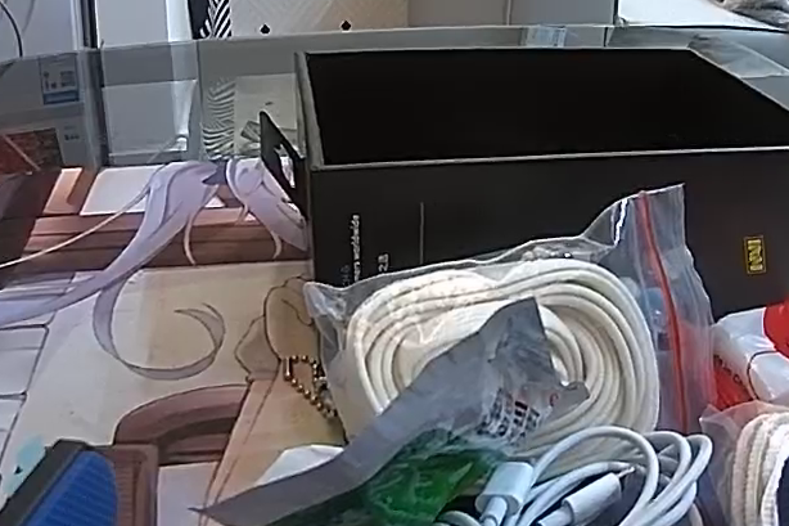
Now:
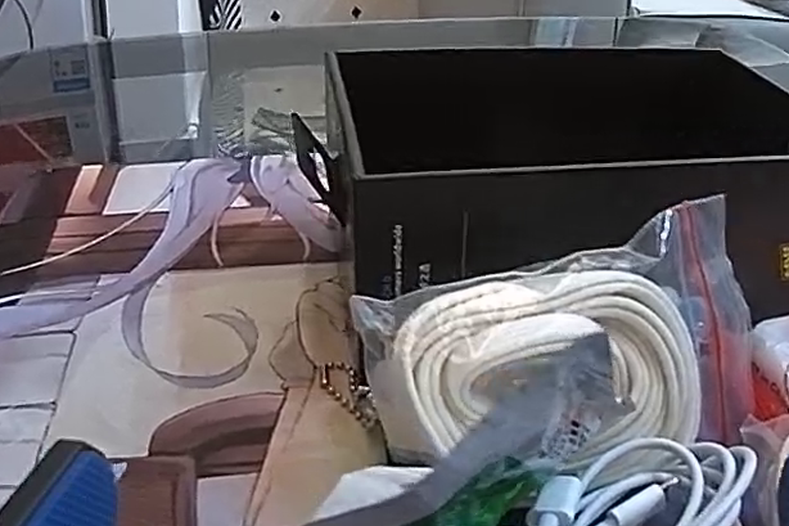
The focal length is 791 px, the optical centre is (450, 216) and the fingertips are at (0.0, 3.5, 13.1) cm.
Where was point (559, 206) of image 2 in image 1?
[520, 199]
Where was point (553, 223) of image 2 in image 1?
[513, 215]
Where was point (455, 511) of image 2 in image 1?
[389, 485]
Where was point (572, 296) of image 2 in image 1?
[524, 283]
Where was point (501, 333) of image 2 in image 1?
[453, 319]
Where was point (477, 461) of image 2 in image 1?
[407, 431]
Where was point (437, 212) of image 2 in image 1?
[395, 203]
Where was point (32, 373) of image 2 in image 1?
[4, 366]
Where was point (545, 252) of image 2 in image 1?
[500, 241]
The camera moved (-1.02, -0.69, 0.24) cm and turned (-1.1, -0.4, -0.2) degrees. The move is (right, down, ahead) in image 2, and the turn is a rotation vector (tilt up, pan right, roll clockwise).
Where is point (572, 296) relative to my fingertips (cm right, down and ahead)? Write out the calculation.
In image 1: (524, 283)
Lens distortion: small
With the camera's turn undone = (524, 283) rotated by (1.1, 0.4, 0.2) degrees = (529, 268)
Disparity in x = 529 - 572 = -43 px
Pixels from centre = 529 - 450 = 79 px
Depth = (focal length * move right - pixels from centre * move ahead) / disparity = (791 * (-1.02) - 79 * 0.24) / (-43) = (-806.82 - 18.96) / (-43) = -825.78 / (-43) = 19.2 cm
Right of the camera = (x - centre x) * depth / focal length = (572 - 450) * 19.2 / 791 = 3.0 cm
Down from the camera = (y - centre y) * depth / focal length = (296 - 216) * 19.2 / 791 = 1.9 cm
Offset = (right, down, depth) - fingertips = (3.0, 1.9, 19.2) - (0.0, 3.5, 13.1) = (3.0, -1.6, 6.1) cm
Between the fingers? no
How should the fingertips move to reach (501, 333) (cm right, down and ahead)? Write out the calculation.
In image 1: (453, 319)
Lens distortion: small
With the camera's turn undone = (453, 319) rotated by (1.1, 0.4, 0.2) degrees = (458, 304)
Disparity in x = 458 - 501 = -43 px
Pixels from centre = 458 - 450 = 8 px
Depth = (focal length * move right - pixels from centre * move ahead) / disparity = (791 * (-1.02) - 8 * 0.24) / (-43) = (-806.82 - 1.92) / (-43) = -808.74 / (-43) = 18.8 cm
Right of the camera = (x - centre x) * depth / focal length = (501 - 450) * 18.8 / 791 = 1.2 cm
Down from the camera = (y - centre y) * depth / focal length = (333 - 216) * 18.8 / 791 = 2.8 cm
Offset = (right, down, depth) - fingertips = (1.2, 2.8, 18.8) - (0.0, 3.5, 13.1) = (1.2, -0.7, 5.7) cm
Between the fingers? no
